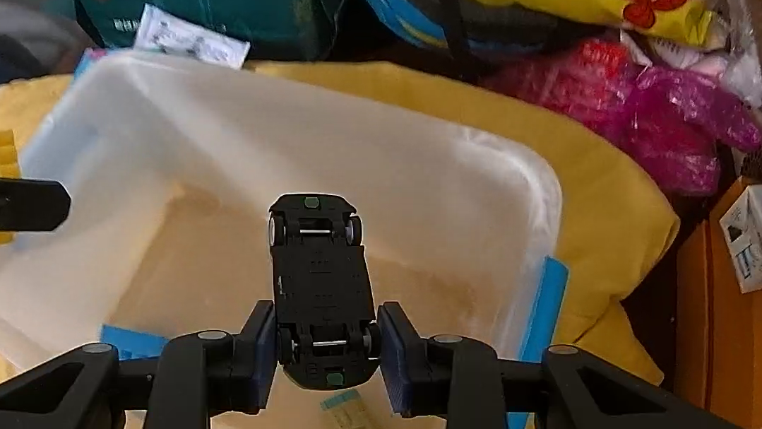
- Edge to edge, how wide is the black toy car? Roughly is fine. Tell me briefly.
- Something like 1 inch.
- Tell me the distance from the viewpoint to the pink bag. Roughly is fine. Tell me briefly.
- 12 inches from the camera.
